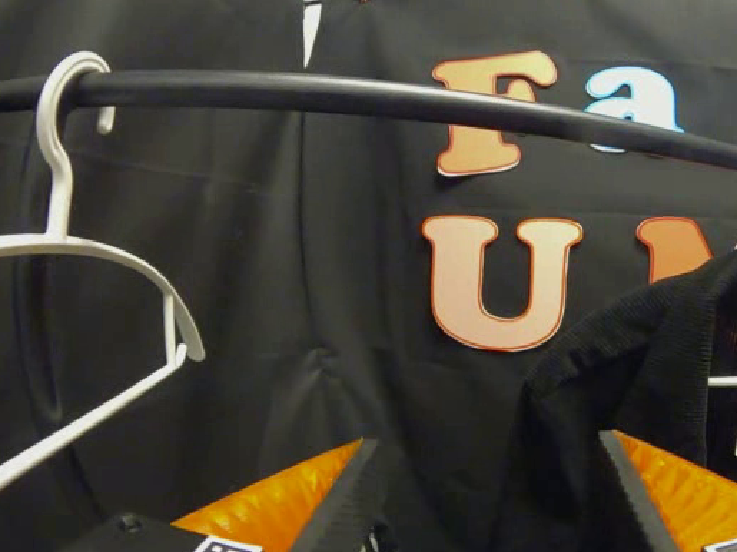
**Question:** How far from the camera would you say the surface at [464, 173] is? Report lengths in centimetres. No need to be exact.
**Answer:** 93 centimetres, roughly.

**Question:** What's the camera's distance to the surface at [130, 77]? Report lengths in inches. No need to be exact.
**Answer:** About 6 inches from the camera.

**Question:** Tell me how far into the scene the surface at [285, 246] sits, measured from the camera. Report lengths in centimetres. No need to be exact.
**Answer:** 98 centimetres or so.

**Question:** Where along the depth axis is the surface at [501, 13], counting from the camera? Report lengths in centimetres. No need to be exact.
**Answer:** Approximately 95 centimetres.

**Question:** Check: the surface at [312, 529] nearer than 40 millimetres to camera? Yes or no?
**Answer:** No

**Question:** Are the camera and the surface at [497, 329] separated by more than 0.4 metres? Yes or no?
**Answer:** Yes

